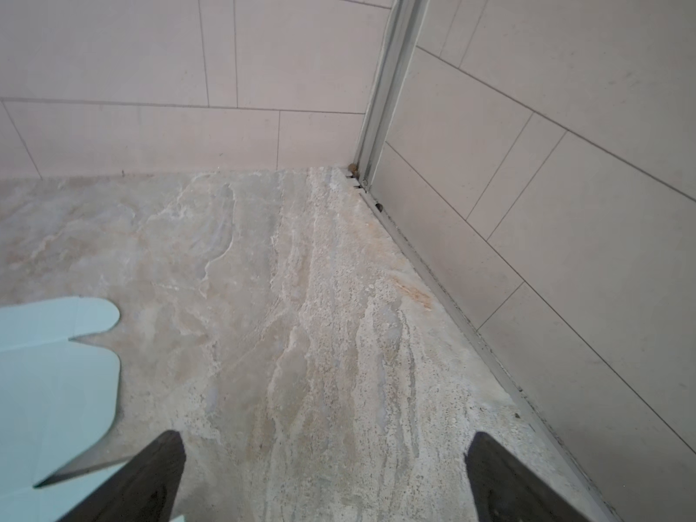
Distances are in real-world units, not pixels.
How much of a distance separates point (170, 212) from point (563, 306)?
1.419 feet

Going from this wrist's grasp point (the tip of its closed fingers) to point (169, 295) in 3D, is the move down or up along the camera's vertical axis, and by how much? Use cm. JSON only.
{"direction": "up", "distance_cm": 2.6}

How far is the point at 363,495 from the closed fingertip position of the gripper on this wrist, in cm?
14.3

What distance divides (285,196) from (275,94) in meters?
0.136

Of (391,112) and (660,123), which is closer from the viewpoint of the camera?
(660,123)

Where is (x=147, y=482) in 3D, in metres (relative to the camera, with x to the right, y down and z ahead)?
(-0.051, 0.053, 0.066)

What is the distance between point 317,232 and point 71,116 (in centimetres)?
31.6

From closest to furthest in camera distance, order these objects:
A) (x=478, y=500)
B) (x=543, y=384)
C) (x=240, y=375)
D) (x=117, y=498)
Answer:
(x=117, y=498), (x=478, y=500), (x=240, y=375), (x=543, y=384)

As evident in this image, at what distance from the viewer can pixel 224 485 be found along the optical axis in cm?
17.7

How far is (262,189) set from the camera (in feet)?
1.349

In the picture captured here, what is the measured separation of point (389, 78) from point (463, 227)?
0.236 m

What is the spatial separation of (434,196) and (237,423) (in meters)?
0.356

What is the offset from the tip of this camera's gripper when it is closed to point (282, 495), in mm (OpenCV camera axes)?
(-33, 89, 92)

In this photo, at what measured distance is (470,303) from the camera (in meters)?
0.393

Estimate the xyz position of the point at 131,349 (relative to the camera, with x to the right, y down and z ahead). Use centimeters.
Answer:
(-17.7, 6.7, 21.8)

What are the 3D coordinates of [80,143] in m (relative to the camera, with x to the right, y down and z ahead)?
(-0.335, -0.138, 0.344)

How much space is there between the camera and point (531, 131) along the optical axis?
31.4cm

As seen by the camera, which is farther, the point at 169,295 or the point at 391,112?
the point at 391,112

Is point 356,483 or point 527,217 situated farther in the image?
point 527,217

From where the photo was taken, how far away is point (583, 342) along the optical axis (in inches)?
11.53

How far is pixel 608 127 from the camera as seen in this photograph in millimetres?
265

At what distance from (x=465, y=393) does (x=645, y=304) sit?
151 mm

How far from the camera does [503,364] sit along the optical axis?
1.183 feet

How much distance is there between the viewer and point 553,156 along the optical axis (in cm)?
30.0

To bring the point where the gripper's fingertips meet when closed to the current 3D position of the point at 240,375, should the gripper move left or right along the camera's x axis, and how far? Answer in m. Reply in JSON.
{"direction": "left", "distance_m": 0.078}

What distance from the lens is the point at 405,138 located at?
1.524ft

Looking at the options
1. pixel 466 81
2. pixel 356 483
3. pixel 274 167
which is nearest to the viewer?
pixel 356 483
